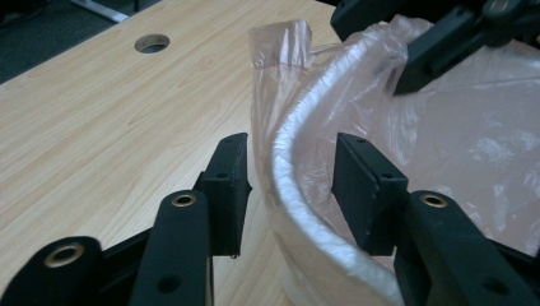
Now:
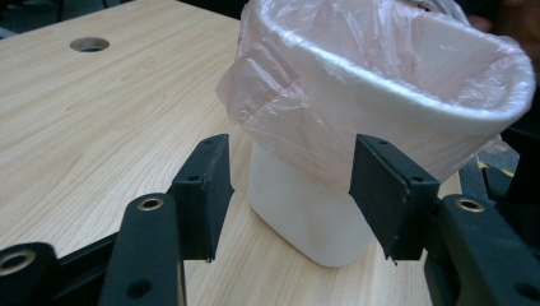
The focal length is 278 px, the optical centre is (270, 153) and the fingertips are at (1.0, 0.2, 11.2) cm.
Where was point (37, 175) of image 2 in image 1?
[103, 198]
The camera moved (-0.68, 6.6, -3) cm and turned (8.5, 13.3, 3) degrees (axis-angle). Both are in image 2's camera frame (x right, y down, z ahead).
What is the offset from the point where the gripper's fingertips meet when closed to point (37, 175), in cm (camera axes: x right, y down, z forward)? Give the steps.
In image 1: (103, 198)
Lens distortion: small
With the camera's turn undone = (103, 198) rotated by (-8.5, -13.3, -3) degrees = (-7, 269)
Parallax in y = 269 - 175 = 94 px
Pixels from centre = 269 - 153 = 116 px
Depth = (focal length · move down - pixels from centre · move ahead) / parallax = (278 · 6.6 - 116 · (-3)) / 94 = (1834.8 - (-348)) / 94 = 2182.8 / 94 = 23.2 cm
Right of the camera ≈ -19.7 cm
Down from the camera ≈ 1.9 cm
From the fingertips = (right, down, depth) - fingertips = (-19.7, 1.9, 23.2) - (1.0, 0.2, 11.2) = (-20.7, 1.7, 12.0) cm
Between the fingers? no
